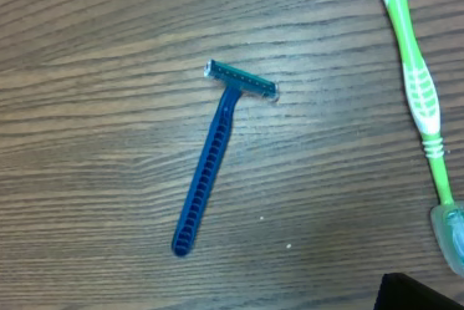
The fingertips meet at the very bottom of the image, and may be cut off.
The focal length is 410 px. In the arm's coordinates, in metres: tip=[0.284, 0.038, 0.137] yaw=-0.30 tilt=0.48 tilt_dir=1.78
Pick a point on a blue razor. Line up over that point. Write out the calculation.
Blue razor: at (240, 81)
Spot straight below the gripper: (239, 204)
Offset right in the image ≈ 0.001 m
Offset up in the image ≈ 0.071 m
Image right, in the arm's axes = (cos(yaw), sin(yaw)) = (cos(-0.30), sin(-0.30)) = (0.955, -0.296)
Image up, in the arm's axes = (-sin(yaw), cos(yaw)) = (0.296, 0.955)
Move = offset right × image right + offset up × image up = 0.001 × (0.955, -0.296) + 0.071 × (0.296, 0.955) = (0.022, 0.068) m
Goal = tip + move = (0.284, 0.038) + (0.022, 0.068) = (0.306, 0.106) m
Distance to move = √(0.022² + 0.068²) = 0.071 m
Lined up already (within 0.02 m)? 0.071 ≥ 0.02, so no
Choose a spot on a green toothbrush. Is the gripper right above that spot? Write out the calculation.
Green toothbrush: at (459, 230)
Spot straight below the gripper: (239, 204)
Offset right in the image ≈ 0.107 m
Offset up in the image ≈ -0.005 m
Image right, in the arm's axes = (cos(yaw), sin(yaw)) = (cos(-0.30), sin(-0.30)) = (0.955, -0.296)
Image up, in the arm's axes = (-sin(yaw), cos(yaw)) = (0.296, 0.955)
Move = offset right × image right + offset up × image up = 0.107 × (0.955, -0.296) + (-0.005) × (0.296, 0.955) = (0.101, -0.036) m
Goal = tip + move = (0.284, 0.038) + (0.101, -0.036) = (0.385, 0.002) m
Distance to move = √(0.101² + (-0.036)²) = 0.107 m
Lined up (within 0.02 m)? 0.107 ≥ 0.02, so no
